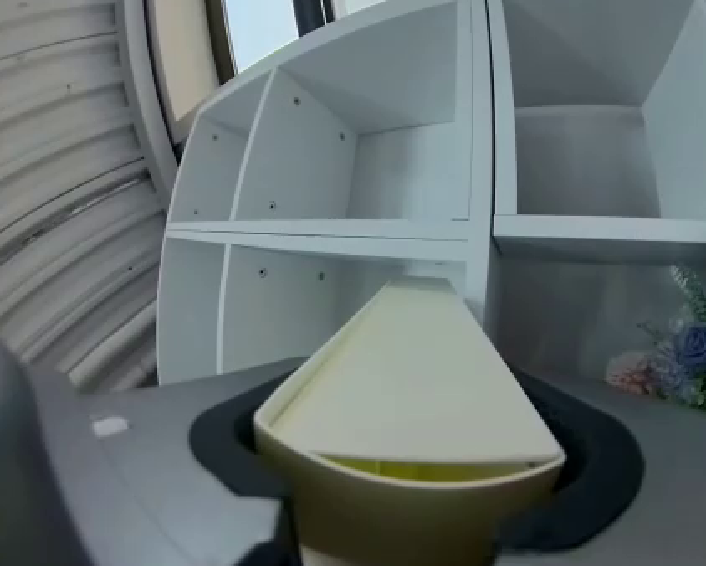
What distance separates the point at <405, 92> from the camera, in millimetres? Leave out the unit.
328
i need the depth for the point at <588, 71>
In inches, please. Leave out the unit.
6
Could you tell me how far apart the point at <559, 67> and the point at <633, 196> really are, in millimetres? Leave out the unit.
256
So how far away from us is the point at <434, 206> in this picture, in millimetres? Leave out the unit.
408
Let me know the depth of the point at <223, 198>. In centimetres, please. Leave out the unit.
58
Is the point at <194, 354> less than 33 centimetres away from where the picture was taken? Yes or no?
No
